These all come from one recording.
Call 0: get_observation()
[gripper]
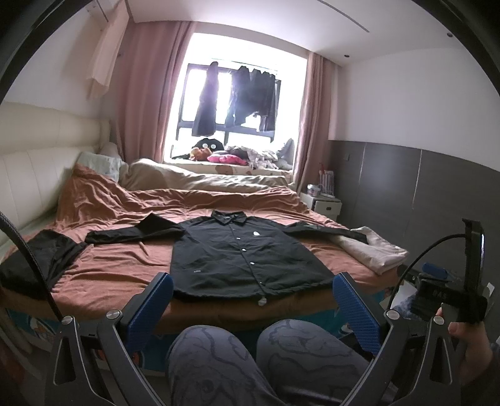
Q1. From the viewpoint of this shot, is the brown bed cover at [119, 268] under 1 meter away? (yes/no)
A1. Yes.

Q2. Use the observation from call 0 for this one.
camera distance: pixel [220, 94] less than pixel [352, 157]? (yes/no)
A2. No.

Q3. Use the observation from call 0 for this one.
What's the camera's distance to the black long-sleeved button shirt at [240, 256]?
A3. Around 0.60 meters.

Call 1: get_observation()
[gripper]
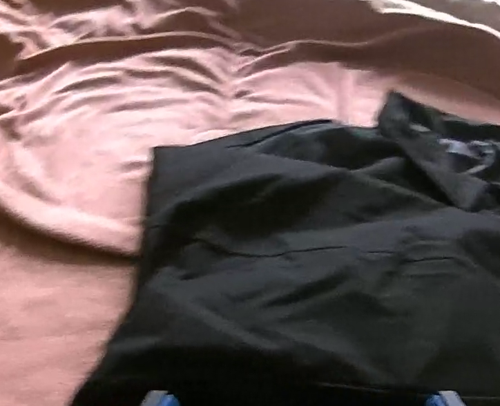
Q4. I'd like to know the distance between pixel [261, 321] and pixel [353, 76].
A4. Around 0.37 meters.

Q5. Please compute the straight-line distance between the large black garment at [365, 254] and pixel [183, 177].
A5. Around 0.12 meters.

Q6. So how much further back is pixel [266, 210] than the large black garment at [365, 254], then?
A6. Around 0.03 meters.

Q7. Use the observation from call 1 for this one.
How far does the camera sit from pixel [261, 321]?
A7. Around 0.18 meters.

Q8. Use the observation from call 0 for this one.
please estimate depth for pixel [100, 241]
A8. Around 0.56 meters.

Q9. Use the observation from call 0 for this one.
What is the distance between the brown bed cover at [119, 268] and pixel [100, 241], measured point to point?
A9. Around 0.21 meters.

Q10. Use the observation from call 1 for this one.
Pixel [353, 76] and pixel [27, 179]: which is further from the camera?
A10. Pixel [353, 76].

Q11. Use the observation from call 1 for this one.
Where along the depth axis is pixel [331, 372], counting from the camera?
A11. Around 0.17 meters.

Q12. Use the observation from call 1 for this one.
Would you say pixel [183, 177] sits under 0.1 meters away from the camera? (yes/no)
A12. No.

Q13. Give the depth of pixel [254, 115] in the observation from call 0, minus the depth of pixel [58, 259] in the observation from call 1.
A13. 2.01 meters.

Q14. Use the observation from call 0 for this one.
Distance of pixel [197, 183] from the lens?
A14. Around 1.41 meters.

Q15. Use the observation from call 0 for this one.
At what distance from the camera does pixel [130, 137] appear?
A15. Around 1.58 meters.

